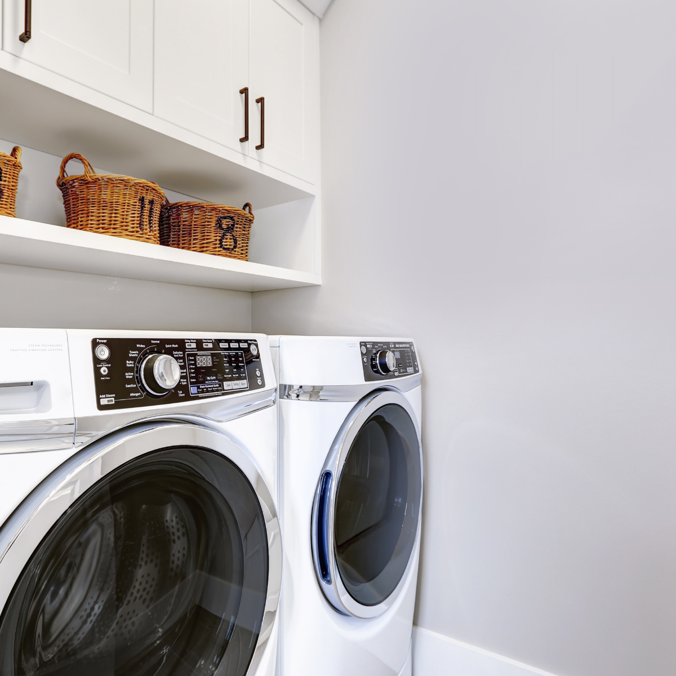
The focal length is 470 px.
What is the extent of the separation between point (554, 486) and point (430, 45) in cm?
142

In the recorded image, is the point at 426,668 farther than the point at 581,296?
Yes

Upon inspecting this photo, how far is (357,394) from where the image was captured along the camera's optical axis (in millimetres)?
1137

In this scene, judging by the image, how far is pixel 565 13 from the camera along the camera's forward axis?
4.31 ft

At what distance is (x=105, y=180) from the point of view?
1.09 metres

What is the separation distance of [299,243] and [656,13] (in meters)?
1.21

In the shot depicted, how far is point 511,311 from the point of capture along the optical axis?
1.40 m

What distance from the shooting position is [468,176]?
1478 millimetres

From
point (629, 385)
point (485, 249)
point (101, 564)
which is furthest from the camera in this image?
point (485, 249)

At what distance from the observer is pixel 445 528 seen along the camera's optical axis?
151cm

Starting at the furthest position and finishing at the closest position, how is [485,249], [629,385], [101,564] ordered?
1. [485,249]
2. [629,385]
3. [101,564]

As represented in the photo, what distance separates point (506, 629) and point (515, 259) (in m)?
1.09

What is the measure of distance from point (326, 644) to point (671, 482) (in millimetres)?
916

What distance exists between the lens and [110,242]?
1.10 metres

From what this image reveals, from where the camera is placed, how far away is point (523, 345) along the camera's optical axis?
1379 mm

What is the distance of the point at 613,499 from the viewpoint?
1.24m

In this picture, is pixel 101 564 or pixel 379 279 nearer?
pixel 101 564

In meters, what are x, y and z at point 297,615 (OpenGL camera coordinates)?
(-0.09, -0.59, -1.00)

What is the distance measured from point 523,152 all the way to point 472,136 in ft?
0.57

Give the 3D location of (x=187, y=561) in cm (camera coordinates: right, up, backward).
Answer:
(-26, -38, -81)

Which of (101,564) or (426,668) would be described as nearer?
(101,564)

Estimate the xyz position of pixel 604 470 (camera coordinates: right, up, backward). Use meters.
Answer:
(0.71, -0.35, -1.26)

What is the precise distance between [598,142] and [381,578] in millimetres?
1305
